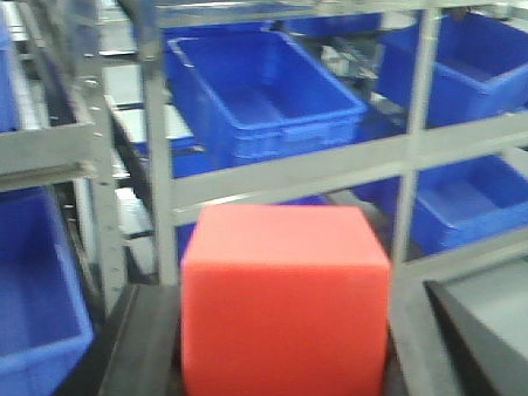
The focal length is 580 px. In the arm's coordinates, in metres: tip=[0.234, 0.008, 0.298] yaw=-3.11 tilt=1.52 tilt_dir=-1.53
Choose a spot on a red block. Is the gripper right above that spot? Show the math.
Red block: pixel (286, 326)
Spot straight below the gripper: (276, 311)
Error right in the image ~ 0.002 m
Error up in the image ~ -0.014 m
Image right, in the arm's axes = (cos(yaw), sin(yaw)) = (cos(-3.11), sin(-3.11)) = (-1.000, -0.032)
Image up, in the arm's axes = (-sin(yaw), cos(yaw)) = (0.032, -1.000)
Move = error right * image right + error up * image up = 0.002 * (-1.000, -0.032) + (-0.014) * (0.032, -1.000) = (-0.002, 0.014) m
New position = tip + move = (0.234, 0.008) + (-0.002, 0.014) = (0.232, 0.022) m
Distance to move = sqrt((-0.002)**2 + 0.014**2) = 0.014 m
Lined up (within 0.02 m)? 0.014 < 0.02, so yes
